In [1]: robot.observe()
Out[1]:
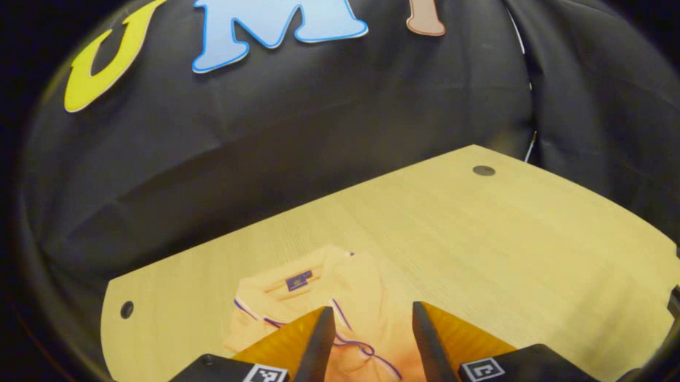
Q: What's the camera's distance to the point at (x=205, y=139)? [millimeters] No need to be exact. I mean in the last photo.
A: approx. 414mm
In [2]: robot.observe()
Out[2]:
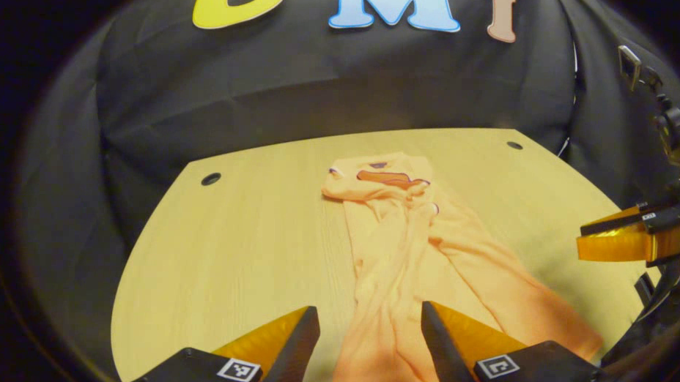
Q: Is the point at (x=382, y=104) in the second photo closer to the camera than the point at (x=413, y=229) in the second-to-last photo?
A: no
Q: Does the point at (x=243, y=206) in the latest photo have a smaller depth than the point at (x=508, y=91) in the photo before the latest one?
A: yes
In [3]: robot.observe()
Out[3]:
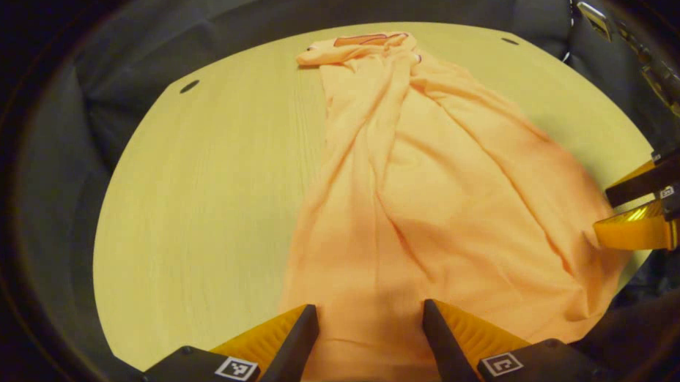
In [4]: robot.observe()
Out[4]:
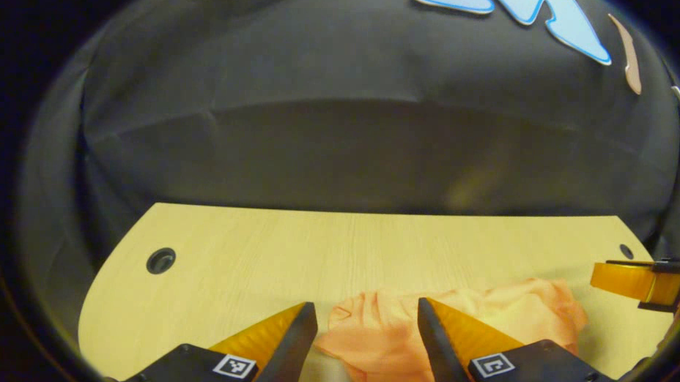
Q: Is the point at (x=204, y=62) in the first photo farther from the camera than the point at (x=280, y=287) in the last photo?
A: yes
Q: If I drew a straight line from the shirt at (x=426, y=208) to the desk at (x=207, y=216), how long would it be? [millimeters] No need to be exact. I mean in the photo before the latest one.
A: approx. 194mm
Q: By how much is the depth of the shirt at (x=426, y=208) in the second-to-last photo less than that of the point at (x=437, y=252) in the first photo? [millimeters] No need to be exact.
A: 141mm
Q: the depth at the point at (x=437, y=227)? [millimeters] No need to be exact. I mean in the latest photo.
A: approx. 353mm
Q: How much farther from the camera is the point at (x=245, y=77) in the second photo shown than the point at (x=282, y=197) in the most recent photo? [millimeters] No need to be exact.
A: 210mm
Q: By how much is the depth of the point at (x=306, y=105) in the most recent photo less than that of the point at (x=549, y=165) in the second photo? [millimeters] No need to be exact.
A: 167mm
